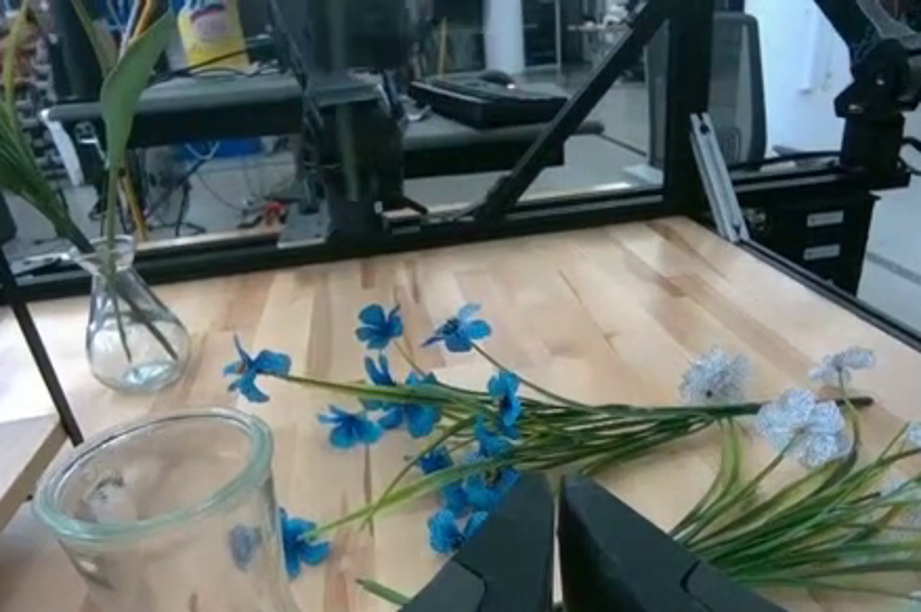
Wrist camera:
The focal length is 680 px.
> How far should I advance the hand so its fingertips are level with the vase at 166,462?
0.057 metres
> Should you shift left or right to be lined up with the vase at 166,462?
left
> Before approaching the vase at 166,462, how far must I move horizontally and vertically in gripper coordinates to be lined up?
0.092 metres left; 0.021 metres down
